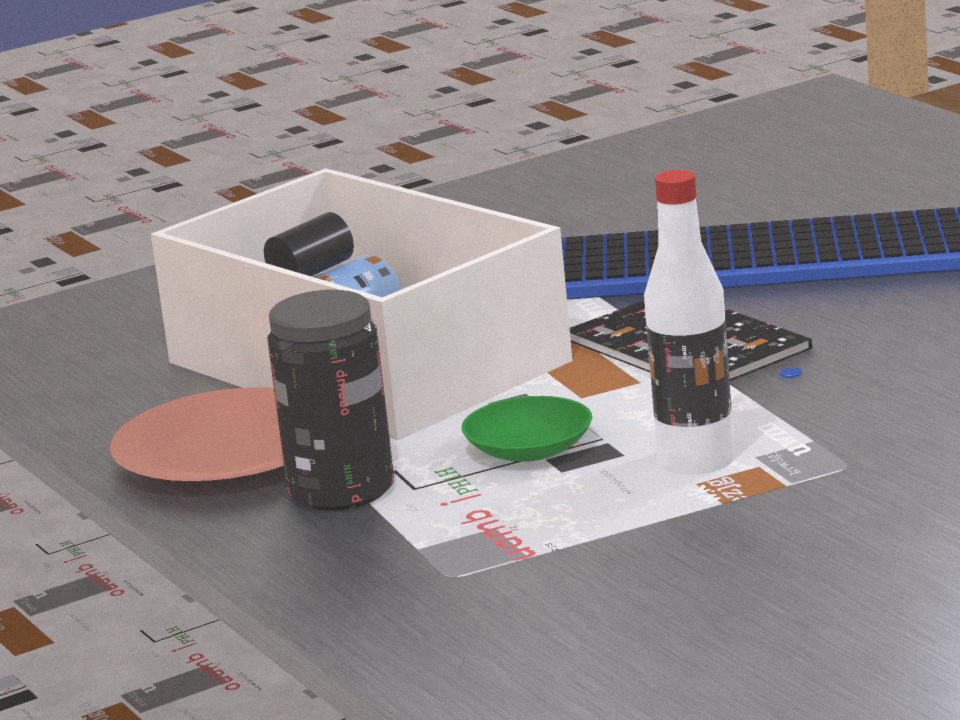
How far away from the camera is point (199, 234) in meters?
2.577

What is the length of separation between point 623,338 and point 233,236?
36.1 centimetres

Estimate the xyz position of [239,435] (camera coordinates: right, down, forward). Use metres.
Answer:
(-0.196, 0.062, 2.415)

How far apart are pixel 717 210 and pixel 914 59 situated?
2.603 meters

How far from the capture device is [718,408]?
7.397 ft

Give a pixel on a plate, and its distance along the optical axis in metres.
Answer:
(203, 437), 2.419 metres

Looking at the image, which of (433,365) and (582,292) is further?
(582,292)

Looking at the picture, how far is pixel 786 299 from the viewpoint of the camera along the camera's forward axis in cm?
259.3

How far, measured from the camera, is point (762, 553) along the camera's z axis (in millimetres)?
2131

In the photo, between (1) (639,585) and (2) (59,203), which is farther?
(2) (59,203)

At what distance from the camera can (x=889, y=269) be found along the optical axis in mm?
2618

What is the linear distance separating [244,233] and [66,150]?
3690 mm

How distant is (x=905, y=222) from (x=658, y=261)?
1.755 ft

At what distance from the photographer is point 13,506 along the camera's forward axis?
14.871 feet

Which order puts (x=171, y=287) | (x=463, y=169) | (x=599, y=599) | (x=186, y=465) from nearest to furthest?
(x=599, y=599), (x=186, y=465), (x=171, y=287), (x=463, y=169)

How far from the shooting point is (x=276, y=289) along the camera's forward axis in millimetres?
2439

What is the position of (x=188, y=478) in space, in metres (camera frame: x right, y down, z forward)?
(-0.228, 0.093, 2.316)

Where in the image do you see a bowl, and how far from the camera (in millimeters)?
(527,427), 2370 millimeters

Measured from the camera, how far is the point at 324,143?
20.009 ft
